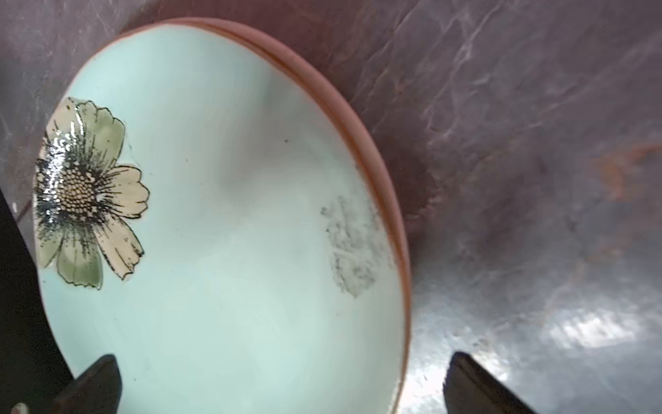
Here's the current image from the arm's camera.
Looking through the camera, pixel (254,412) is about 157 millimeters away.
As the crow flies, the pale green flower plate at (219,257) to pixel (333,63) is 94 millimeters.
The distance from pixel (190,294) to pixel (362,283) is 91 millimeters.
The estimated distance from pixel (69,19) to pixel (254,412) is 229 millimeters.
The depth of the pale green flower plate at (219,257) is 151 millimeters.
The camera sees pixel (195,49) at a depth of 118 millimeters.
